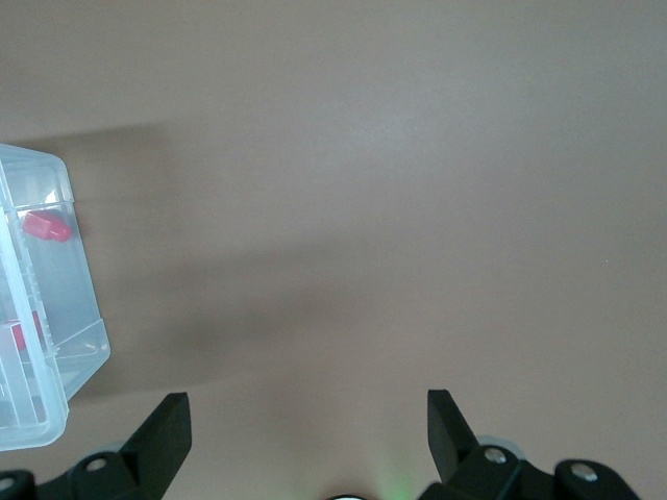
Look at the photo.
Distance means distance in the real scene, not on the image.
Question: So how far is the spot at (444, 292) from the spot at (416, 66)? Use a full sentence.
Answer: The straight-line distance between the spot at (444, 292) and the spot at (416, 66) is 33.9 cm.

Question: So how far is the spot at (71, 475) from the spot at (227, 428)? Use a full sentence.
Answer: The straight-line distance between the spot at (71, 475) and the spot at (227, 428) is 64.3 cm.

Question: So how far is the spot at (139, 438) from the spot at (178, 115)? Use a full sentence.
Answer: The straight-line distance between the spot at (139, 438) and the spot at (178, 115) is 56.7 cm.

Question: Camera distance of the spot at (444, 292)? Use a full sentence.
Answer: The spot at (444, 292) sits 63.3 cm from the camera.

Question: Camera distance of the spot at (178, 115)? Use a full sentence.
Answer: In this image, the depth of the spot at (178, 115) is roughly 59.2 cm.

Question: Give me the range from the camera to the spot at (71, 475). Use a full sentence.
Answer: Measured from the camera, the spot at (71, 475) is 9.9 cm away.

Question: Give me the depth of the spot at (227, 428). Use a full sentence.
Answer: From the lens, the spot at (227, 428) is about 68.1 cm away.

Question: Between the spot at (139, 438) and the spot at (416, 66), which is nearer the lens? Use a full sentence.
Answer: In this photo, of the spot at (416, 66) and the spot at (139, 438), the one closer to the camera is the spot at (139, 438).

